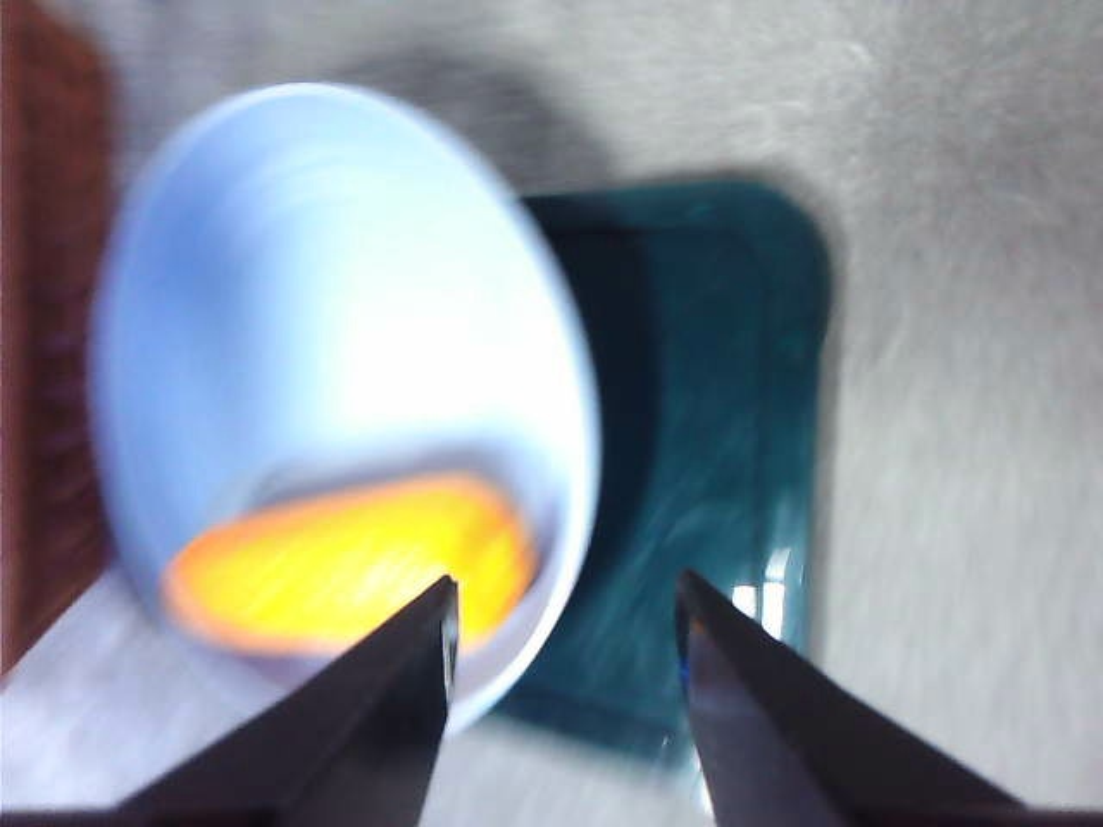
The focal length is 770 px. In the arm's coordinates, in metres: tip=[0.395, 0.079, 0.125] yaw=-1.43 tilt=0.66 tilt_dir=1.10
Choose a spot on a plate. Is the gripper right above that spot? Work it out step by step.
Plate: pixel (312, 309)
Going straight down, the gripper lands at: (751, 528)
Gap right in the picture: about -0.144 m
Gap up in the picture: about 0.061 m
Picture right, in the arm's axes = (cos(yaw), sin(yaw)) = (cos(-1.43), sin(-1.43)) = (0.140, -0.990)
Picture up, in the arm's axes = (-sin(yaw), cos(yaw)) = (0.990, 0.140)
Move = gap right * picture right + gap up * picture up = -0.144 * (0.140, -0.990) + 0.061 * (0.990, 0.140) = (0.040, 0.151) m
Goal = tip + move = (0.395, 0.079) + (0.040, 0.151) = (0.435, 0.230) m
Length of the move = sqrt(0.040^2 + 0.151^2) = 0.156 m
Lined up (within 0.02 m)? 0.156 >= 0.02, so no
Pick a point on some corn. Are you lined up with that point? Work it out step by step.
Corn: pixel (345, 560)
Going straight down, the gripper lands at: (751, 528)
Gap right in the picture: about -0.092 m
Gap up in the picture: about -0.011 m
Picture right, in the arm's axes = (cos(yaw), sin(yaw)) = (cos(-1.43), sin(-1.43)) = (0.140, -0.990)
Picture up, in the arm's axes = (-sin(yaw), cos(yaw)) = (0.990, 0.140)
Move = gap right * picture right + gap up * picture up = -0.092 * (0.140, -0.990) + (-0.011) * (0.990, 0.140) = (-0.024, 0.090) m
Goal = tip + move = (0.395, 0.079) + (-0.024, 0.090) = (0.371, 0.169) m
Length of the move = sqrt((-0.024)^2 + 0.090^2) = 0.093 m
Lined up (within 0.02 m)? 0.093 >= 0.02, so no
